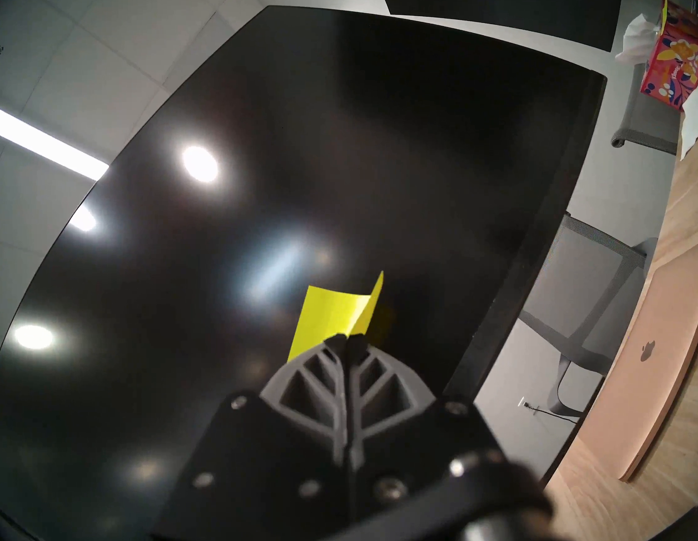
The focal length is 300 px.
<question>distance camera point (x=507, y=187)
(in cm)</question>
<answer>Approximately 16.8 cm.</answer>
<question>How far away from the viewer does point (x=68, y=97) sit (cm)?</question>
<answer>The depth is 117.9 cm.</answer>
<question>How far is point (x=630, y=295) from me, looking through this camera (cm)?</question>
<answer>83.7 cm, roughly.</answer>
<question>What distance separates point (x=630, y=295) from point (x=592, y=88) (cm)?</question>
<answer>Just about 100.9 cm.</answer>
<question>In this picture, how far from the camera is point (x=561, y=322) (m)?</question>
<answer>The camera is 1.024 m from point (x=561, y=322).</answer>
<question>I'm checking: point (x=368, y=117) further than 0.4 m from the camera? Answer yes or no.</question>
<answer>no</answer>
